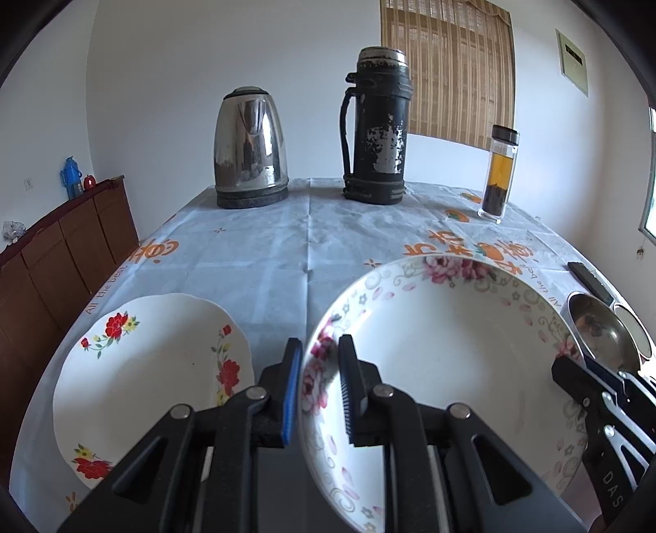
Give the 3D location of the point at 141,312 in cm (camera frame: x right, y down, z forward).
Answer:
(-16.1, 2.9, 18.2)

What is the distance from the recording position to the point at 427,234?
36.2 centimetres

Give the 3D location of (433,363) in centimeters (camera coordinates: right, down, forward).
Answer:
(7.1, 5.2, 14.0)

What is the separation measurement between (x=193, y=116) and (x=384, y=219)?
174.6cm

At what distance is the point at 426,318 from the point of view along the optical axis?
0.15 meters

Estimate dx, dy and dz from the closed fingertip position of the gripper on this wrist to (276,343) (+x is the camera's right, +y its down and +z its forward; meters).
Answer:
(-0.035, 0.016, 0.065)

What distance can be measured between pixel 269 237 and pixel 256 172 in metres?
0.18

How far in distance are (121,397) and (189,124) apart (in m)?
1.91

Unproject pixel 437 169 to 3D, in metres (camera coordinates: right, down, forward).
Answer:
(0.882, -0.841, 1.613)

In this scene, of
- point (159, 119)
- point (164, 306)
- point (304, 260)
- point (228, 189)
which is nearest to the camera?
point (164, 306)

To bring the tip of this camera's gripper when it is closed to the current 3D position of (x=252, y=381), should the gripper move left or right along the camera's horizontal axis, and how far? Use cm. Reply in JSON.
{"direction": "left", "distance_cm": 3.9}

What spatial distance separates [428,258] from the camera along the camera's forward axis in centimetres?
15.4

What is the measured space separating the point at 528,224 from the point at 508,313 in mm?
549

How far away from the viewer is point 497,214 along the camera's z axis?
0.44 metres

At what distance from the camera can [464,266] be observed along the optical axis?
0.501ft

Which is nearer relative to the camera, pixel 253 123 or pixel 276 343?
pixel 276 343

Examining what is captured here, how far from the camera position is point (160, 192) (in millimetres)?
1675

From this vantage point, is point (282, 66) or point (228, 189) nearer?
point (228, 189)

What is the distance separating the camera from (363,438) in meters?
0.07

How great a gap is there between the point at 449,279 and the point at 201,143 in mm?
1905

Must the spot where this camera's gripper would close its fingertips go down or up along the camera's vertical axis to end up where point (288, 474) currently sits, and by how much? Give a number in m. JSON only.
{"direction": "down", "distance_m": 0.077}

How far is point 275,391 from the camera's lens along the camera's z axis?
0.08 m

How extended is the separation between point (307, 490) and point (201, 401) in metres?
0.09

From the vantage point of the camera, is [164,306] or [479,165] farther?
[479,165]

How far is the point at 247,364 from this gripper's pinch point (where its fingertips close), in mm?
50

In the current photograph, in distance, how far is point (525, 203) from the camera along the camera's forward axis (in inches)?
65.53

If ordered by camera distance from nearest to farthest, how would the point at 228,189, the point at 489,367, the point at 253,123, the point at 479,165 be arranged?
1. the point at 489,367
2. the point at 253,123
3. the point at 228,189
4. the point at 479,165
